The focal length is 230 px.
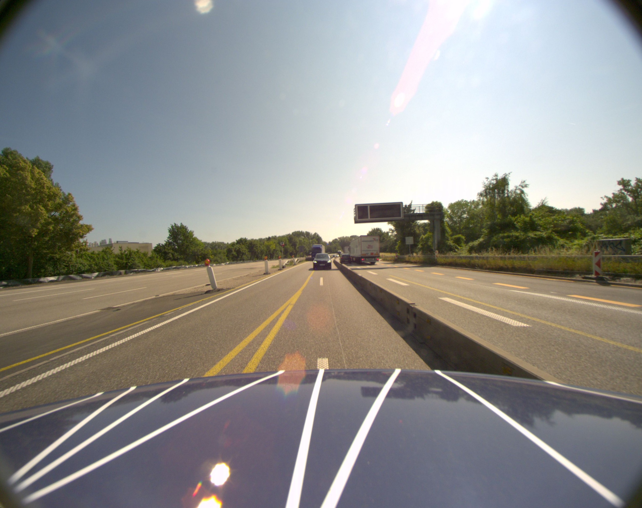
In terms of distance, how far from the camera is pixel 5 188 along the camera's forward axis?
2202 cm

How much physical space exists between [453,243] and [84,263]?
156ft

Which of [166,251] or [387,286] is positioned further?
[166,251]

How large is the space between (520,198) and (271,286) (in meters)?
27.8

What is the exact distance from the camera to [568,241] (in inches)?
738

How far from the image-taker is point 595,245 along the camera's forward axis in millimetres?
12397

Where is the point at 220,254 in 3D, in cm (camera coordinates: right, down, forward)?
(-2829, -59, 6274)

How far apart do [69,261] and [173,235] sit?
47.2 m

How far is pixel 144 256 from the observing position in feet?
121

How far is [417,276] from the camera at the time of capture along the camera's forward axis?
15.2m

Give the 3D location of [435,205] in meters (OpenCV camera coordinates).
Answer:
(13.32, -6.02, 26.55)

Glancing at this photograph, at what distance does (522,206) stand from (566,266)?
16.1 m

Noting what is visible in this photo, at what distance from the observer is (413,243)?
101ft

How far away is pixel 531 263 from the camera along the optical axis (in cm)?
1301

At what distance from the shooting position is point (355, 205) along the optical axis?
25.9 m

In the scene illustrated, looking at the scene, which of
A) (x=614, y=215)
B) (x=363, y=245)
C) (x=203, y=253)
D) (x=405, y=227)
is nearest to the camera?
(x=363, y=245)

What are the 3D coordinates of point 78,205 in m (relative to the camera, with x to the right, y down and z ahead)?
(-25.83, -5.40, 23.85)

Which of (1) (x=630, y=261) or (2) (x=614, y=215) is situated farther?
(2) (x=614, y=215)

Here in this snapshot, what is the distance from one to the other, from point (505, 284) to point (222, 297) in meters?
12.8

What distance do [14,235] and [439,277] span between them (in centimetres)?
3660

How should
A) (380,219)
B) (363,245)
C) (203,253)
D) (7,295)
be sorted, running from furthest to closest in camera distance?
(203,253), (363,245), (380,219), (7,295)

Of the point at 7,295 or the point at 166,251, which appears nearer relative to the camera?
the point at 7,295

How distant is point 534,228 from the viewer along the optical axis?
20325 mm
